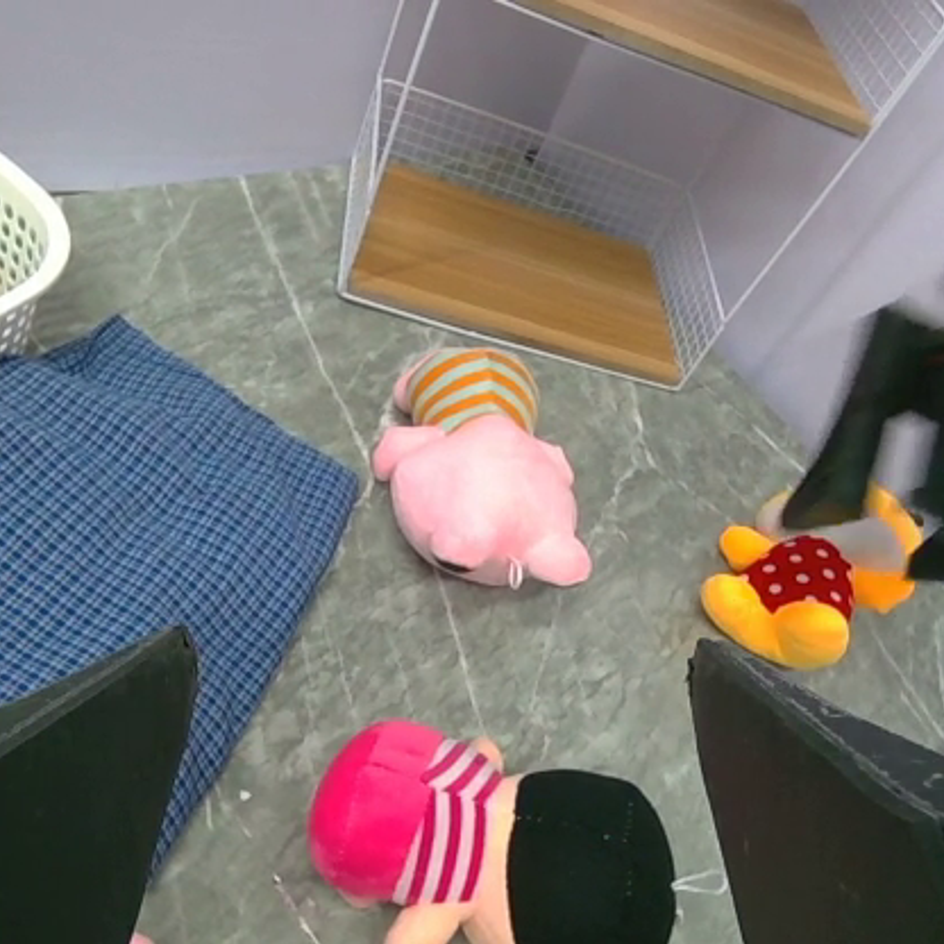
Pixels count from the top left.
Identify whether the blue cloth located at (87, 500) is left or right of the gripper in the image.

Left!

Identify whether the pink-hatted doll located at (548, 863) is left or right of the gripper in the image.

Right!

Along the approach axis only, how far from the fingertips to the pink-hatted doll located at (548, 863), in m? A rough figure will do.

Approximately 0.06 meters.

0.5 meters forward along the gripper axis — would that still leave it short of the blue cloth? (Y/N)

N

